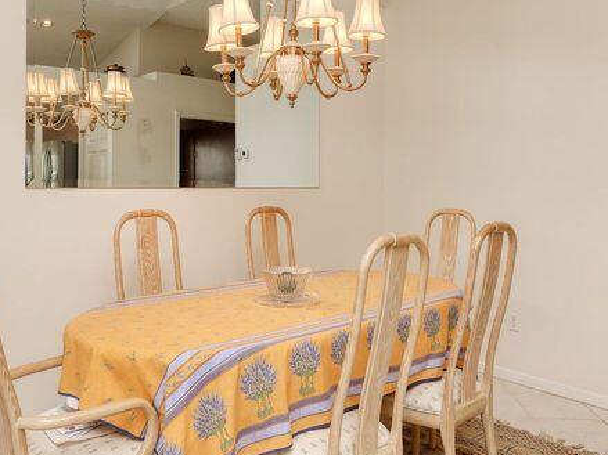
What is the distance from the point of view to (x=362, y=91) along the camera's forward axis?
14.2ft

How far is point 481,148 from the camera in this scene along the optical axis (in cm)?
388

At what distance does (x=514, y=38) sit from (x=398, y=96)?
37.4 inches

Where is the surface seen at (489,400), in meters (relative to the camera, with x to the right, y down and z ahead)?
(0.69, 0.65, 2.25)

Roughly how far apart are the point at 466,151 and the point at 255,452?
286cm

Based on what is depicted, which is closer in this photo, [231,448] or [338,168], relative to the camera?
[231,448]

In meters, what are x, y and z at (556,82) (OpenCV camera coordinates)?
(1.47, -0.85, 3.50)

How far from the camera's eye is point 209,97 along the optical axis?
11.5ft

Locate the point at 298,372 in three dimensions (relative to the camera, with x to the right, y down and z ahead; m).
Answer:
(-0.02, 0.44, 1.77)

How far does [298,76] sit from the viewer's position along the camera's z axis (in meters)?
2.33

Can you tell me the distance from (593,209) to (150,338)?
8.75 ft

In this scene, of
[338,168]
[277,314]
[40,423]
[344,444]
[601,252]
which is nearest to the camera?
[40,423]

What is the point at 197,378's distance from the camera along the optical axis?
154cm

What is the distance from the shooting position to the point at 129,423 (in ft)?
5.27

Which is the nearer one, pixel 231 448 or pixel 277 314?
pixel 231 448

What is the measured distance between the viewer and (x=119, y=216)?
3.00 meters

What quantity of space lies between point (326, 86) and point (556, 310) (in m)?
2.05

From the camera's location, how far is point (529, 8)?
3.60 meters

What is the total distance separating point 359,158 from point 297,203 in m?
0.71

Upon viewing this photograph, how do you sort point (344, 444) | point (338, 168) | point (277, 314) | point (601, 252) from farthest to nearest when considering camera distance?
point (338, 168)
point (601, 252)
point (277, 314)
point (344, 444)

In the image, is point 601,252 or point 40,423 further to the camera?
point 601,252

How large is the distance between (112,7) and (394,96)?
7.13 ft

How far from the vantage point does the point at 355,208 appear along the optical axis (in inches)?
170
